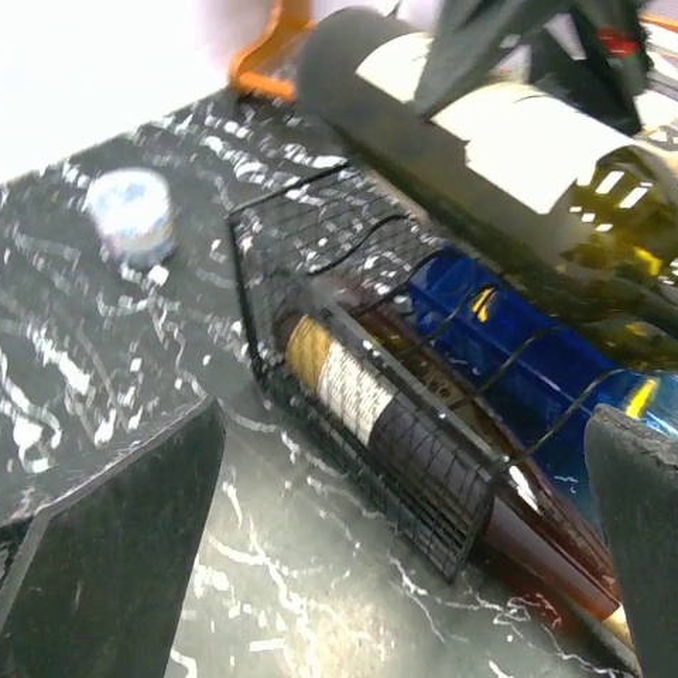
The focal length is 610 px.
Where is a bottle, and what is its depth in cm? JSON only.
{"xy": [547, 194], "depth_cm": 21.8}
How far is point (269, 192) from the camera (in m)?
0.577
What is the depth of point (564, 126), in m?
0.228
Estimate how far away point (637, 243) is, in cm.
20.8
